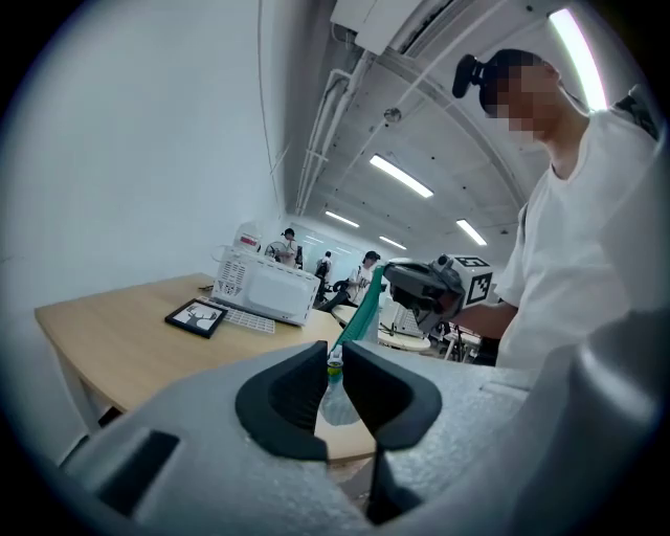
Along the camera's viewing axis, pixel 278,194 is 3.10 meters out.
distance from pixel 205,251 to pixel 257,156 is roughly 1.07 meters
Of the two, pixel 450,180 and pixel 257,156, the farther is pixel 450,180.
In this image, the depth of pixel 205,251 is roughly 1.12 meters.
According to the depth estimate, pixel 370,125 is 2.18 meters from the camera.
